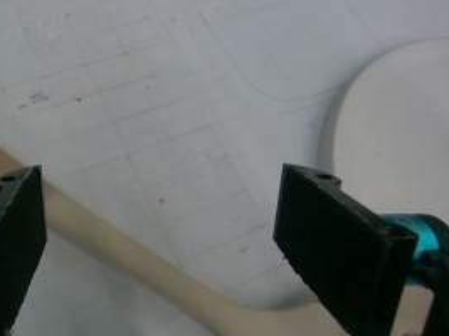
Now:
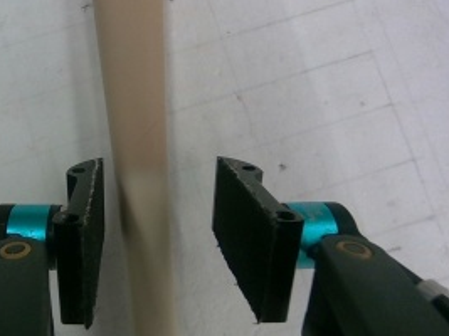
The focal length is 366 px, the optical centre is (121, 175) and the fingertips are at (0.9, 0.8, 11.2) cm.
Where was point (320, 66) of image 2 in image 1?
[178, 135]
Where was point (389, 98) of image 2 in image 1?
[224, 152]
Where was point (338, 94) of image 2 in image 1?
[192, 152]
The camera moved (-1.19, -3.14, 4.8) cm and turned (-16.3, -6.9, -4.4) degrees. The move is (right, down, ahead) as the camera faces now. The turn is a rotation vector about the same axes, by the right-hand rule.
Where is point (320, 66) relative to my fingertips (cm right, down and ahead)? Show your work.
Same point in image 1: (178, 135)
Lens distortion: small
With the camera's turn undone = (178, 135) rotated by (16.3, 6.9, 4.4) degrees = (238, 27)
Parallax in x = 238 - 320 = -82 px
Pixels from centre = 238 - 121 = 117 px
Depth = (focal length * move right - pixels from centre * move ahead) / parallax = (366 * (-1.19) - 117 * 4.8) / (-82) = (-435.54 - 561.6) / (-82) = -997.14 / (-82) = 12.2 cm
Right of the camera = (x - centre x) * depth / focal length = (320 - 121) * 12.2 / 366 = 6.6 cm
Down from the camera = (y - centre y) * depth / focal length = (66 - 175) * 12.2 / 366 = -3.6 cm
Offset = (right, down, depth) - fingertips = (6.6, -3.6, 12.2) - (0.9, 0.8, 11.2) = (5.7, -4.4, 1.0) cm
Between the fingers? no
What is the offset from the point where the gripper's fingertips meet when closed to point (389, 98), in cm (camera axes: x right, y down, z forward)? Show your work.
Same point in image 1: (224, 152)
Lens distortion: small
With the camera's turn undone = (224, 152) rotated by (16.3, 6.9, 4.4) degrees = (287, 50)
Parallax in x = 287 - 389 = -102 px
Pixels from centre = 287 - 121 = 166 px
Depth = (focal length * move right - pixels from centre * move ahead) / parallax = (366 * (-1.19) - 166 * 4.8) / (-102) = (-435.54 - 796.8) / (-102) = -1232.34 / (-102) = 12.1 cm
Right of the camera ≈ 9.0 cm
Down from the camera ≈ -2.6 cm
Offset = (right, down, depth) - fingertips = (9.0, -2.6, 12.1) - (0.9, 0.8, 11.2) = (8.1, -3.4, 0.9) cm
Between the fingers? no
